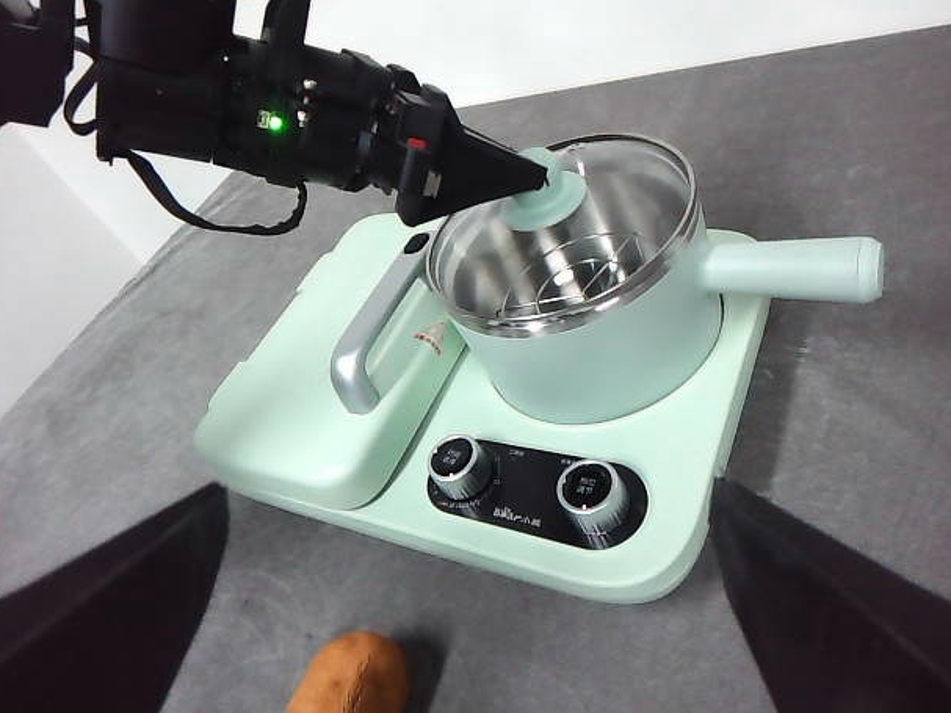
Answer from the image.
Input: Is the gap between the fingertips and the potato at (356,676) smaller than 58 centimetres?
a: Yes
b: No
Output: a: Yes
